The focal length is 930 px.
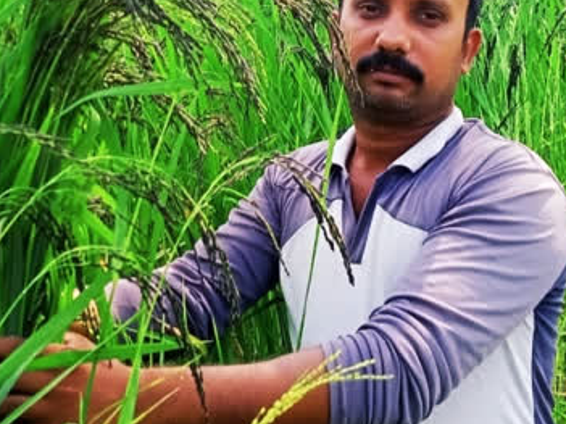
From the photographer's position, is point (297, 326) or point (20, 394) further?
point (297, 326)

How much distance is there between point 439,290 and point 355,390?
239 mm

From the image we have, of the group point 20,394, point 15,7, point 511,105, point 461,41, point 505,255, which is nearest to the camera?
point 15,7

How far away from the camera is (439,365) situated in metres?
1.35

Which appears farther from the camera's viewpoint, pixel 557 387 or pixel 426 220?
pixel 557 387

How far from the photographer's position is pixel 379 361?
4.16 ft

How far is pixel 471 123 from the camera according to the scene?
5.82 feet

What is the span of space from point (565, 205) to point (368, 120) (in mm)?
384

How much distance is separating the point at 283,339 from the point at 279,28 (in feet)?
2.44

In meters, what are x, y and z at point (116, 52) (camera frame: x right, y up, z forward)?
(-0.17, 0.17, 0.95)

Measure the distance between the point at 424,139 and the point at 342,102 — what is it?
0.37 m

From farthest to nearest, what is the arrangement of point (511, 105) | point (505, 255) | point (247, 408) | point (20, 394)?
point (511, 105) → point (505, 255) → point (247, 408) → point (20, 394)

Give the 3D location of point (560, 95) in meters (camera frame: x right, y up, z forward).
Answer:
(0.84, 0.36, 2.89)

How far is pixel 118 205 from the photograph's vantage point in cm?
98

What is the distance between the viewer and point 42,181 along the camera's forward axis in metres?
0.85

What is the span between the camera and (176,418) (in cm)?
110

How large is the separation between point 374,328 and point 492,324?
0.22 metres

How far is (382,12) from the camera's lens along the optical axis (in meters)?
1.72

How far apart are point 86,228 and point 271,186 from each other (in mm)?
846

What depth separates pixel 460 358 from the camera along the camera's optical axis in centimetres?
139

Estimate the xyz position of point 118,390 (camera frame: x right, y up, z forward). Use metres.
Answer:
(-0.18, -0.19, 1.00)

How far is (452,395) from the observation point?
157 centimetres

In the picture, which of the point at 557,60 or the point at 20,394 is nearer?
the point at 20,394
